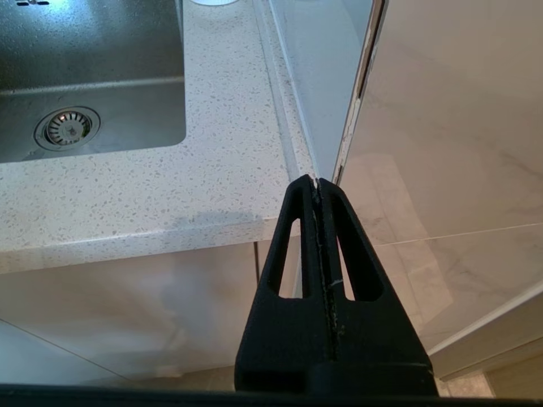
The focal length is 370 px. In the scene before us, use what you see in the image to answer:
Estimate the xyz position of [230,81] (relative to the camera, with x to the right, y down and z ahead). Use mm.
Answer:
(-48, -143, 435)

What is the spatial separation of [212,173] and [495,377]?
939 millimetres

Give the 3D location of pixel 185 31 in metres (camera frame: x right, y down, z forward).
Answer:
(-0.114, -0.227, 0.489)

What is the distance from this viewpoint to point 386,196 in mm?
274

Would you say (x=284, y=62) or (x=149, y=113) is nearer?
(x=284, y=62)

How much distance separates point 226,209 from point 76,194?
14.1 centimetres

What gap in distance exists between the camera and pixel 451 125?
216 mm

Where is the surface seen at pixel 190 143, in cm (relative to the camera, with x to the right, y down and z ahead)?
(-8.2, -6.2, 37.9)

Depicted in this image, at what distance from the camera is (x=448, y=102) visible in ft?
0.656

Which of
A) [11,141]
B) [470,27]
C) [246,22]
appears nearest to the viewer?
[470,27]

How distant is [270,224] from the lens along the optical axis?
323 mm

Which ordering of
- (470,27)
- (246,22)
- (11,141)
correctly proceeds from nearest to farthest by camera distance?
(470,27)
(246,22)
(11,141)

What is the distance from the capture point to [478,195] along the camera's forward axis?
278mm

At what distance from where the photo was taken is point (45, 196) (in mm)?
341

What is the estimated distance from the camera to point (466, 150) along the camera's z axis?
234mm

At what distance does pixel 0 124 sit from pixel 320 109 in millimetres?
659

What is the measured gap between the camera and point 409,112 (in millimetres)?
206

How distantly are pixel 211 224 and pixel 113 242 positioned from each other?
85mm

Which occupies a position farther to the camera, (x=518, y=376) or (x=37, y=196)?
(x=518, y=376)

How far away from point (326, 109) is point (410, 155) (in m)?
0.067

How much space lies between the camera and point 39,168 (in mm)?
359

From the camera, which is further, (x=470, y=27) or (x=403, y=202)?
(x=403, y=202)

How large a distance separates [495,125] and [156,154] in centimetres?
29.3
